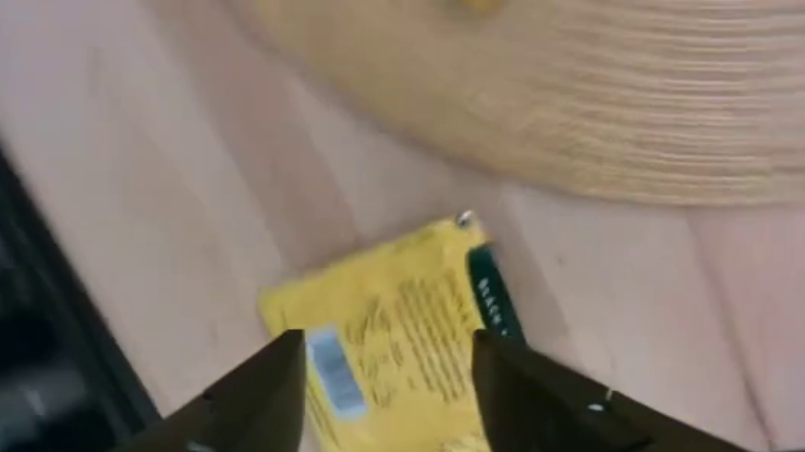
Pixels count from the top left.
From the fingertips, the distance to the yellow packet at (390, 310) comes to 39 mm.
